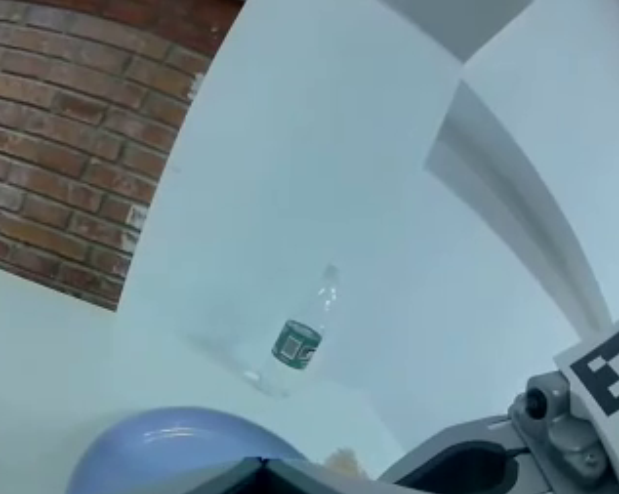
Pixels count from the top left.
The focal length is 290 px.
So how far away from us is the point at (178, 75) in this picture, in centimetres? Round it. 58 cm.
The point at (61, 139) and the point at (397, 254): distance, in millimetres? roughly 870 mm
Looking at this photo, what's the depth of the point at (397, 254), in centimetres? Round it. The depth is 84 cm.
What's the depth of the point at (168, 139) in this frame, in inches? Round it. The depth is 23 in.
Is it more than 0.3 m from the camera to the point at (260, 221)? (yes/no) yes
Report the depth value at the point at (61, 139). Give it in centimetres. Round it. Maybe 50 cm.
